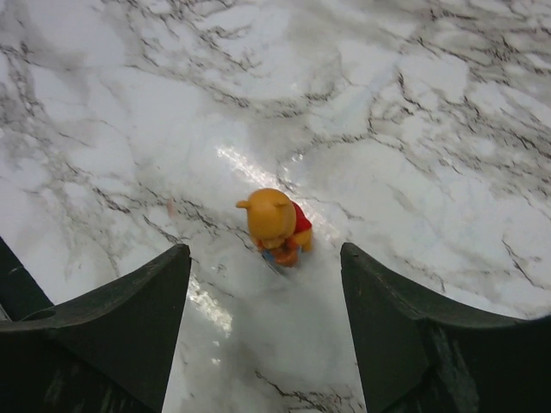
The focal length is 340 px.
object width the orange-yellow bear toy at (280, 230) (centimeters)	2.9
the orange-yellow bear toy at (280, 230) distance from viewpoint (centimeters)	14.8
